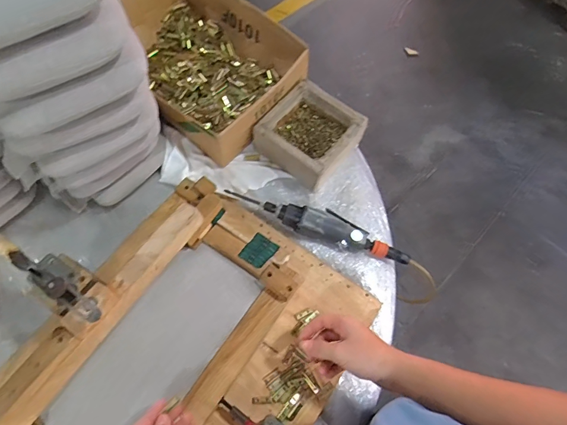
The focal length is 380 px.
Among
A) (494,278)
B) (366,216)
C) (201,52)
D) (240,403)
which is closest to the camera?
(240,403)

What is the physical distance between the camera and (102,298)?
53.4 centimetres

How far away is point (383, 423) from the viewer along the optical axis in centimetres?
40.8

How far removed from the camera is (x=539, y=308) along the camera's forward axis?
4.894 ft

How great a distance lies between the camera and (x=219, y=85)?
0.88m

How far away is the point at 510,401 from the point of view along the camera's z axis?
16.22 inches

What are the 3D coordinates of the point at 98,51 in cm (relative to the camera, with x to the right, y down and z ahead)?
(-21.6, -18.9, 44.7)

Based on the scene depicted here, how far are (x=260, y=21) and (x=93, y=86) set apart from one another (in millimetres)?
500

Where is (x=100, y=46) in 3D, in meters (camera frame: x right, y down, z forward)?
(-0.214, -0.195, 0.448)

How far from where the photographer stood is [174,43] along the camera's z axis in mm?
918

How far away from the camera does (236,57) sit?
0.92 metres

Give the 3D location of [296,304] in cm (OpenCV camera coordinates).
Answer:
(2.3, 16.1, 67.1)

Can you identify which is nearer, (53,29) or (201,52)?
(53,29)

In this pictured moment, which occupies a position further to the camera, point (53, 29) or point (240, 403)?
point (240, 403)

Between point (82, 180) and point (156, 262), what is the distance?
180 mm

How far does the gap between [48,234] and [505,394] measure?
75.9 cm

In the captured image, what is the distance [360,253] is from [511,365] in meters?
1.02

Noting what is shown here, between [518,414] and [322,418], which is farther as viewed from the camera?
[322,418]

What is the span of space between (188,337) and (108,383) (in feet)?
0.42

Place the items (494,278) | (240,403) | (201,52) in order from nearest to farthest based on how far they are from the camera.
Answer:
(240,403), (201,52), (494,278)

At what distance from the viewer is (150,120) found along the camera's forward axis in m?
0.61

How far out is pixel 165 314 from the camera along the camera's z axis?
0.61 metres

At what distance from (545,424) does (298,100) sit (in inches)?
25.92
